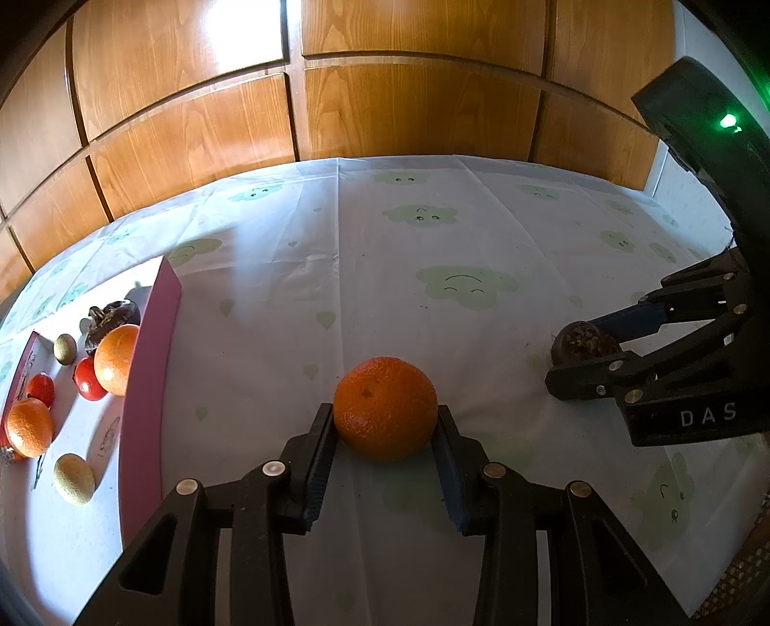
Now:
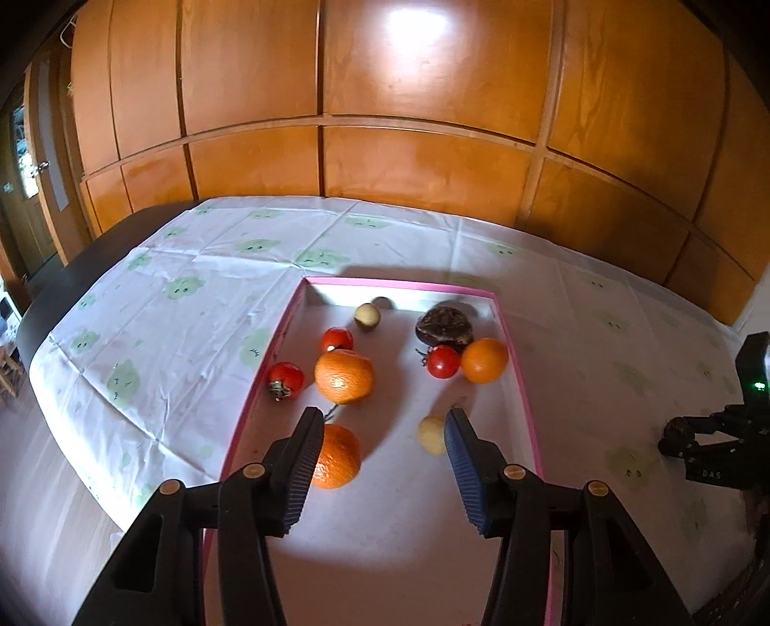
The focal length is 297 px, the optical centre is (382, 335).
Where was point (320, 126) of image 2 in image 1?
[87, 157]
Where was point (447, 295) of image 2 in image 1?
[124, 286]
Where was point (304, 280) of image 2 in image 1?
[33, 332]
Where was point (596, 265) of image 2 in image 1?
[413, 161]
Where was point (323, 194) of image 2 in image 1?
[111, 219]
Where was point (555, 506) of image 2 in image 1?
on the gripper
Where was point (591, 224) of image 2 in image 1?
[394, 118]
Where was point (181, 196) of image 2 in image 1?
[23, 276]
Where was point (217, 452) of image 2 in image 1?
out of view
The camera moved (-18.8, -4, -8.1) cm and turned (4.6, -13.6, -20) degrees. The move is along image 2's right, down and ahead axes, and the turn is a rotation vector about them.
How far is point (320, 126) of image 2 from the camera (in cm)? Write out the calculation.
In image 1: (87, 157)
Lens distortion: too large to triangulate
Estimated depth: about 43.3 cm
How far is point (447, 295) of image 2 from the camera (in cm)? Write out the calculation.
In image 1: (124, 286)
Lens distortion: too large to triangulate
Estimated depth: about 27.5 cm
